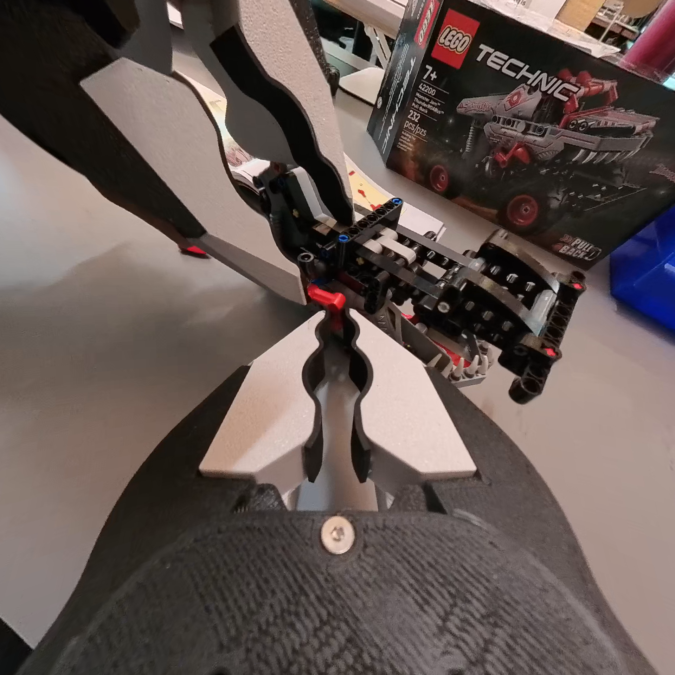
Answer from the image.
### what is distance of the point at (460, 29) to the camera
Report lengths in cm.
It's roughly 23.9 centimeters from the lens.

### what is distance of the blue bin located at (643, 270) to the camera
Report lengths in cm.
It's roughly 27.2 centimeters from the lens.

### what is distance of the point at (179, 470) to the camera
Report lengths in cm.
It's roughly 6.3 centimeters from the lens.

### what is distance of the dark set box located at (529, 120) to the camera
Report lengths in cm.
It's roughly 25.7 centimeters from the lens.

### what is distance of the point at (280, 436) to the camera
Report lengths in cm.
It's roughly 7.1 centimeters from the lens.

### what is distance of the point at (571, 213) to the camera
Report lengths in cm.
It's roughly 28.9 centimeters from the lens.

